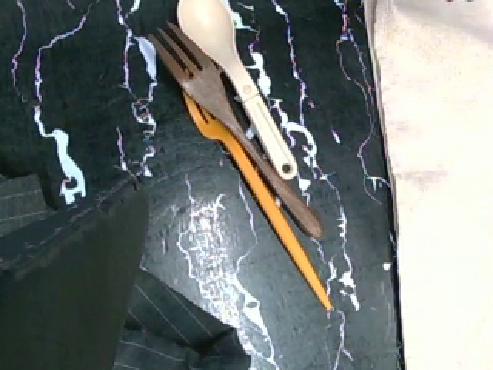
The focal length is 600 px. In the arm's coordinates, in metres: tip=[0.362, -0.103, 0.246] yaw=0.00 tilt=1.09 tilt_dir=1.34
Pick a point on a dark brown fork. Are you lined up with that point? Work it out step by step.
Dark brown fork: pixel (193, 70)
Going straight down, the gripper lands at: (168, 208)
Offset right in the picture ≈ 0.006 m
Offset up in the picture ≈ 0.081 m
Picture right, in the arm's axes = (cos(yaw), sin(yaw)) = (cos(0.00), sin(0.00)) = (1.000, 0.000)
Picture up, in the arm's axes = (-sin(yaw), cos(yaw)) = (0.000, 1.000)
Move = offset right * picture right + offset up * picture up = 0.006 * (1.000, 0.000) + 0.081 * (0.000, 1.000) = (0.006, 0.081) m
Target = tip + move = (0.362, -0.103) + (0.006, 0.081) = (0.368, -0.022) m
Length of the move = sqrt(0.006^2 + 0.081^2) = 0.081 m
Lined up (within 0.02 m)? 0.081 >= 0.02, so no
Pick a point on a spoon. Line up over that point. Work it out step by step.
Spoon: pixel (202, 13)
Going straight down, the gripper lands at: (168, 208)
Offset right in the picture ≈ 0.011 m
Offset up in the picture ≈ 0.119 m
Picture right, in the arm's axes = (cos(yaw), sin(yaw)) = (cos(0.00), sin(0.00)) = (1.000, 0.000)
Picture up, in the arm's axes = (-sin(yaw), cos(yaw)) = (0.000, 1.000)
Move = offset right * picture right + offset up * picture up = 0.011 * (1.000, 0.000) + 0.119 * (0.000, 1.000) = (0.011, 0.119) m
Target = tip + move = (0.362, -0.103) + (0.011, 0.119) = (0.373, 0.016) m
Length of the move = sqrt(0.011^2 + 0.119^2) = 0.120 m
Lined up before the move (within 0.02 m)? 0.120 >= 0.02, so no
